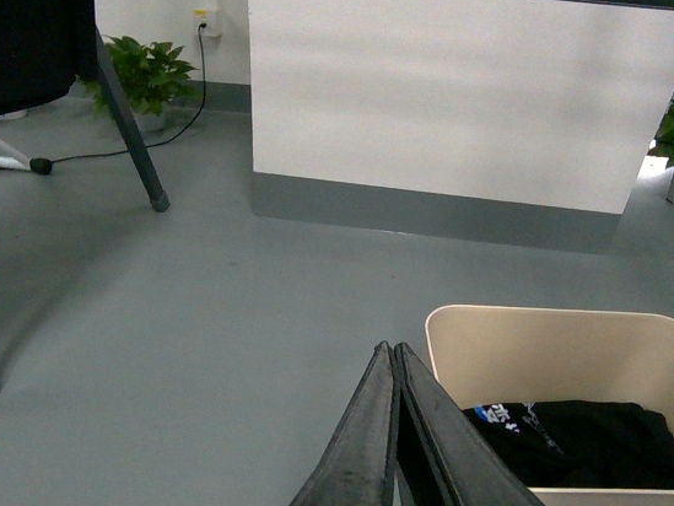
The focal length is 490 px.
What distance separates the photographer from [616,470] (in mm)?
615

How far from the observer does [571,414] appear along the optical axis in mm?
679

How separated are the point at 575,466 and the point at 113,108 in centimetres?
101.6

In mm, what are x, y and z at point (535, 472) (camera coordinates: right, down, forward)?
(257, 284, 620)

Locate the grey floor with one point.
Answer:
(193, 321)

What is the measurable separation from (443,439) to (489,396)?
27.35 inches

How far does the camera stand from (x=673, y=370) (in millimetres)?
647

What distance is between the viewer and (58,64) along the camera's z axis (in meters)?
0.645

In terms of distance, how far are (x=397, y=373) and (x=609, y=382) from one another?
2.420 feet

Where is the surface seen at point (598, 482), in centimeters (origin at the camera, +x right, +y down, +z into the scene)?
(33.0, 28.9, 60.2)

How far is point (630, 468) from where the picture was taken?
24.23 inches

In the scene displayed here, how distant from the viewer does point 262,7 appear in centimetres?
100.3

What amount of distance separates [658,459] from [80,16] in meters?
0.955

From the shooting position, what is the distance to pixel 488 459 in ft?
0.221

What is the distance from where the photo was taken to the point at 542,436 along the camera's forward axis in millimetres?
655
